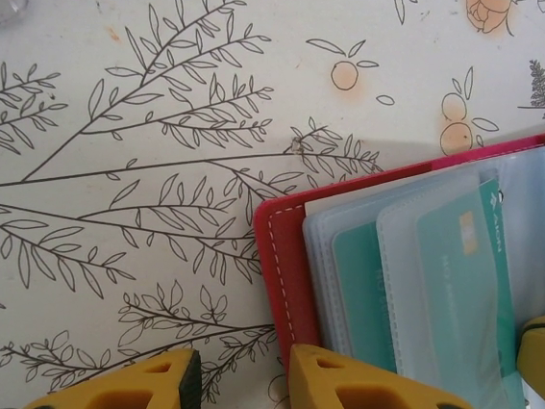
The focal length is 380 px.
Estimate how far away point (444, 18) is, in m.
0.11
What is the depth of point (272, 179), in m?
0.10
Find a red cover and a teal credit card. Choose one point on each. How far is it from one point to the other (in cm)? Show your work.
Red cover: pixel (280, 217), depth ≈ 9.8 cm
Teal credit card: pixel (354, 245), depth ≈ 9.0 cm
Gap in the image plane ≈ 1.8 cm
Depth gap = 9.8 - 9.0 = 0.8 cm
Distance = sqrt(gap in the image plane^2 + depth gap^2) = sqrt(1.8^2 + 0.8^2) = 2.0 cm
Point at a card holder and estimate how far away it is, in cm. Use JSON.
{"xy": [437, 260], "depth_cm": 9.6}
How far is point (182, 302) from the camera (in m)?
0.09
